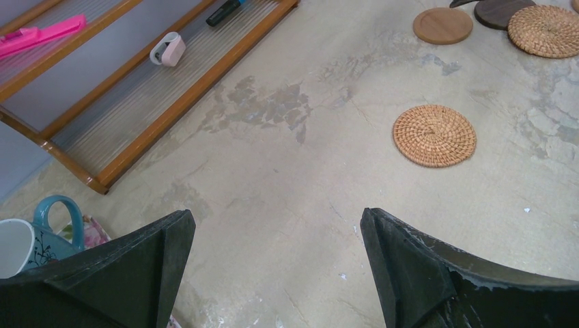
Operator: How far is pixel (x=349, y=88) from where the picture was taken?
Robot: Around 17 inches.
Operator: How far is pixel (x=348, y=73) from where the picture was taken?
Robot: Around 18 inches.
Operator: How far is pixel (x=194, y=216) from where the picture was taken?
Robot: Around 15 inches.
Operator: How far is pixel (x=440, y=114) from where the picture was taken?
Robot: Around 15 inches.
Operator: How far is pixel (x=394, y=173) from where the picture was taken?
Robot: Around 14 inches.
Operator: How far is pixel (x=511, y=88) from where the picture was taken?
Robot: Around 16 inches.
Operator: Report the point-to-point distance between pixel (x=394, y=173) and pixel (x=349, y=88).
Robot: Roughly 6 inches.
